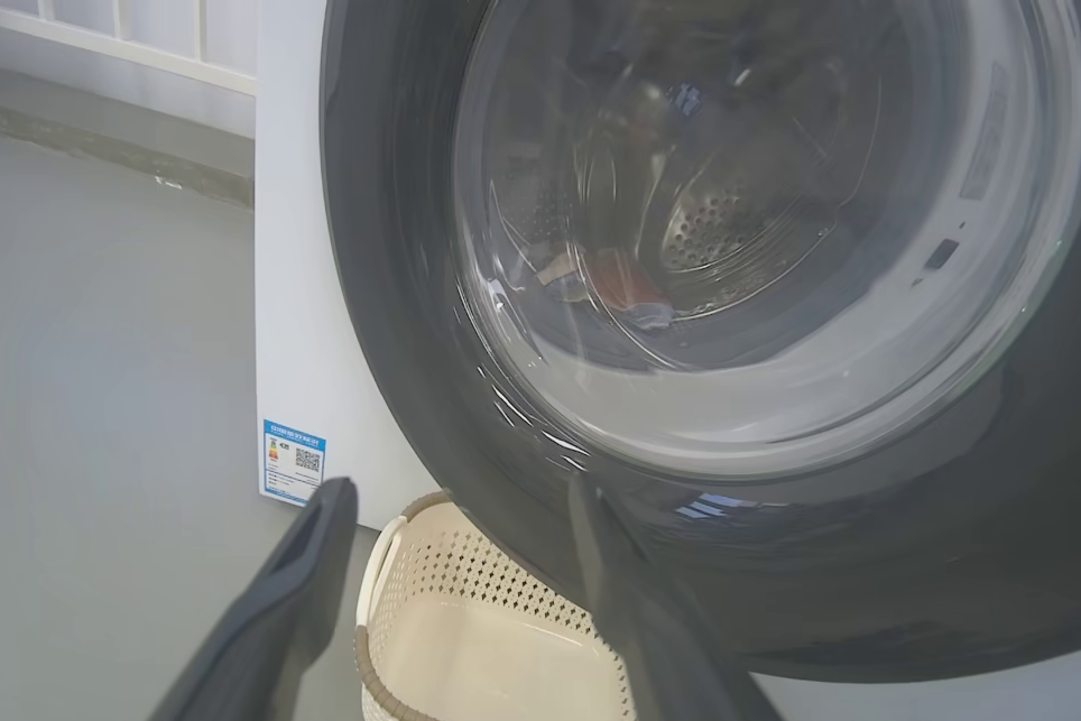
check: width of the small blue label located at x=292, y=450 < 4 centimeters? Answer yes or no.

No

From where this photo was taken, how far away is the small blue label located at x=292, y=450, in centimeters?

55

